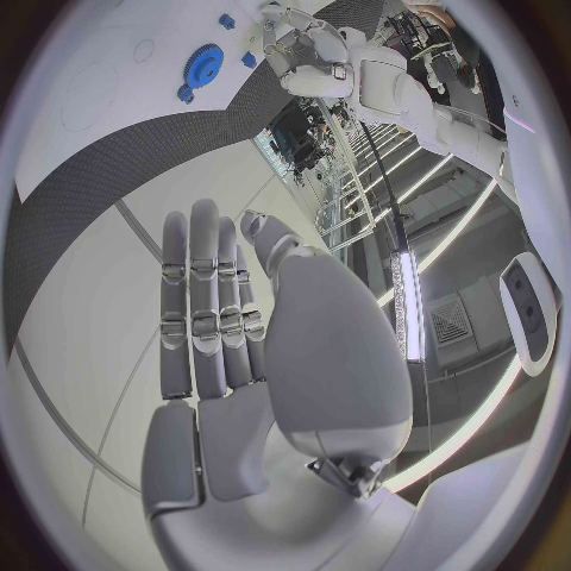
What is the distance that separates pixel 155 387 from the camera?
2.789ft

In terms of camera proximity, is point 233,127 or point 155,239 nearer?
point 233,127

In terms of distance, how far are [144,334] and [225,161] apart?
117.7 centimetres

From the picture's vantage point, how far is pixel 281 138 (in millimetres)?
1671

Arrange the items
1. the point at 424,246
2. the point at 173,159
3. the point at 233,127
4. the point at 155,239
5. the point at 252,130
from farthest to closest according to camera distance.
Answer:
the point at 424,246 → the point at 155,239 → the point at 252,130 → the point at 233,127 → the point at 173,159

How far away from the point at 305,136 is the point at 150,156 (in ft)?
6.02

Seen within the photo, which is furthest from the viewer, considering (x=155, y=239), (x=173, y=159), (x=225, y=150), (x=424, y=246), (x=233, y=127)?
(x=424, y=246)

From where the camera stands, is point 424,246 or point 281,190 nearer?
point 281,190

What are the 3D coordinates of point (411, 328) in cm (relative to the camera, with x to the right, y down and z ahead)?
(48.5, 12.8, 47.8)

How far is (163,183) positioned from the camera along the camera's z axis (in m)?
0.85

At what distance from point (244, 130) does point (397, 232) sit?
0.71m

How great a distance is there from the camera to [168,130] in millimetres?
196

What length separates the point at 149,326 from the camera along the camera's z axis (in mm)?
838

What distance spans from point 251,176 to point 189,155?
3.306 ft

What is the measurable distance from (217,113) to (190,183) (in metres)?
0.89

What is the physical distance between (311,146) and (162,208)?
1.72 metres

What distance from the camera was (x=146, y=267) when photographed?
0.81m

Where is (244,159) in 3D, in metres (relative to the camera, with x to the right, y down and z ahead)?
(-0.303, -0.848, 1.183)

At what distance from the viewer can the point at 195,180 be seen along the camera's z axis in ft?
3.22

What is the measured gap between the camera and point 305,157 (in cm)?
181.2

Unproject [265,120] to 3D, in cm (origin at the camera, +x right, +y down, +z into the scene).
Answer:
(-6.1, -55.0, 53.7)

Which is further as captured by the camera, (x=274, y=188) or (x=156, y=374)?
(x=274, y=188)

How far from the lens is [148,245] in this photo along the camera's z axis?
2.649ft
